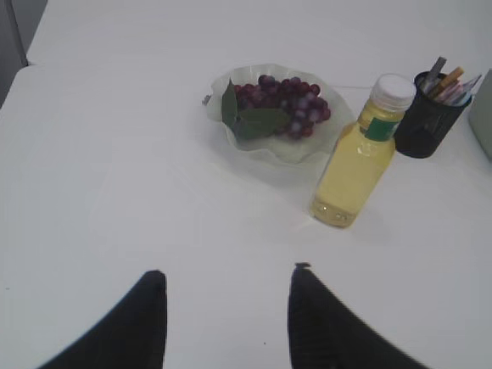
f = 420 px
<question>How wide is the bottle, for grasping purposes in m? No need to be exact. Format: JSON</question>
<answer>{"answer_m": 0.06}</answer>
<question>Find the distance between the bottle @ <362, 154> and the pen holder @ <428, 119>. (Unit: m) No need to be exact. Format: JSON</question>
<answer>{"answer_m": 0.20}</answer>
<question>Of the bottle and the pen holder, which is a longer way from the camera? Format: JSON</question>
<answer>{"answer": "pen holder"}</answer>
